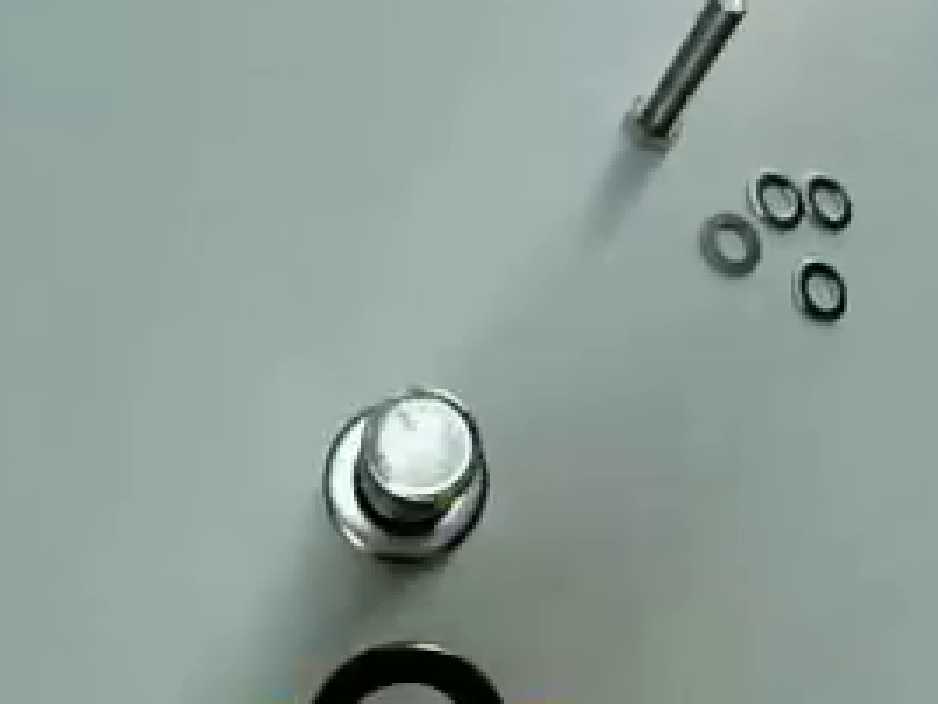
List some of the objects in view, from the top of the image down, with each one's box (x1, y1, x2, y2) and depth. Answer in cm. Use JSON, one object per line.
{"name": "grey metal washer", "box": [749, 168, 805, 231], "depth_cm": 20.1}
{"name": "grey metal washer", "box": [802, 172, 854, 231], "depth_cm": 20.2}
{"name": "grey metal washer", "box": [700, 210, 763, 277], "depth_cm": 19.7}
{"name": "grey metal washer", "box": [791, 259, 847, 322], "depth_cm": 19.5}
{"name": "silver metal bolt", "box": [322, 389, 486, 560], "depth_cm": 11.4}

